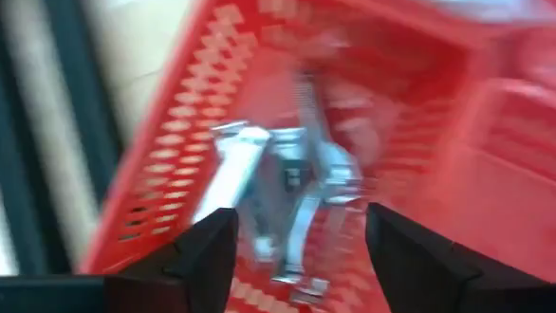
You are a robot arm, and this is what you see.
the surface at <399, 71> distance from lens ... 14.3 cm
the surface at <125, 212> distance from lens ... 13.0 cm
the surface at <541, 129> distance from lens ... 12.8 cm
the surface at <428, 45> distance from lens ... 12.0 cm
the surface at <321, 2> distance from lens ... 12.5 cm
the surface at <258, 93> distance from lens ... 17.5 cm
